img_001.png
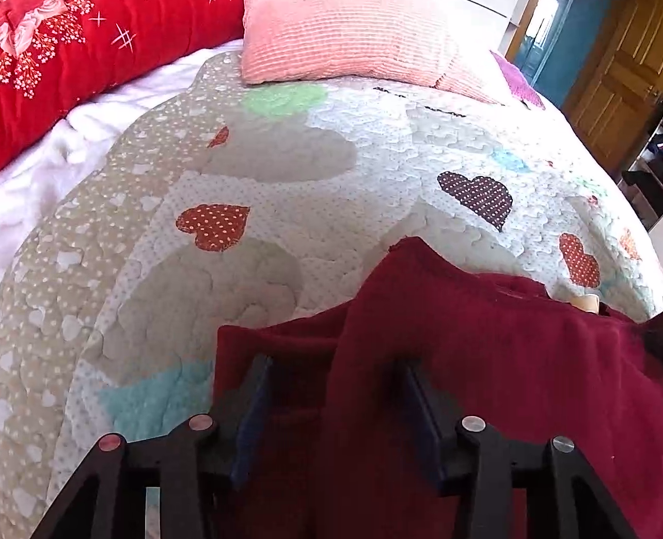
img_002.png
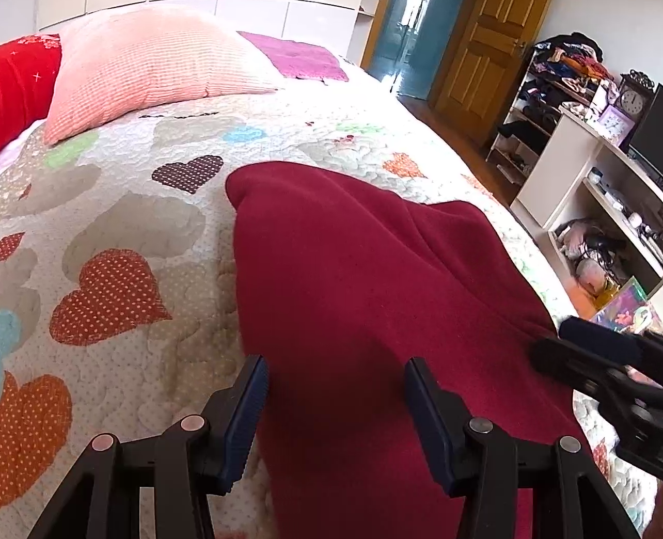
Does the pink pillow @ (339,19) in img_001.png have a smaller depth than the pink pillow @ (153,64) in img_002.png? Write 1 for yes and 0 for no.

1

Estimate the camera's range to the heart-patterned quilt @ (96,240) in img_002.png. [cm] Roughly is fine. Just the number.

21

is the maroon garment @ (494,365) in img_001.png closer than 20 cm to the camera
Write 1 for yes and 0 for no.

1

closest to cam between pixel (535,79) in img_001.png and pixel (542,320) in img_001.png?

pixel (542,320) in img_001.png

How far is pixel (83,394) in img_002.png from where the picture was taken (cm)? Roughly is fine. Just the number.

13

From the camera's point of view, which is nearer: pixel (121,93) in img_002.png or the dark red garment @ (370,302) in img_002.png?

dark red garment @ (370,302) in img_002.png

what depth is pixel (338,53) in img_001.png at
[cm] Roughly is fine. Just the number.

31

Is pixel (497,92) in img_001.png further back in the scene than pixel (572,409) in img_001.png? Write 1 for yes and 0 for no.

1

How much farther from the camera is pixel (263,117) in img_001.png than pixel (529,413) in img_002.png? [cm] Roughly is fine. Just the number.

14

